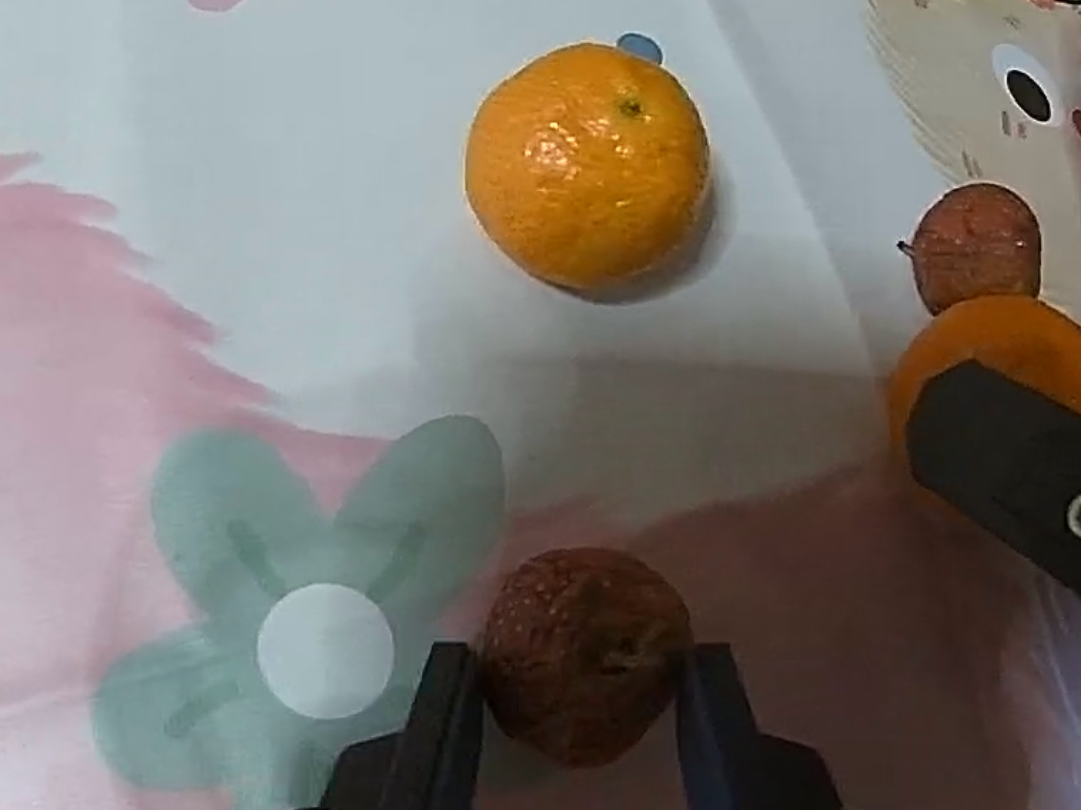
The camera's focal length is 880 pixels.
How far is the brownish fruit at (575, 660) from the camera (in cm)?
12.8
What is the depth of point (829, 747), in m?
0.15
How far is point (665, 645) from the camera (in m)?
0.12
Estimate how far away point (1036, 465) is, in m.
0.10
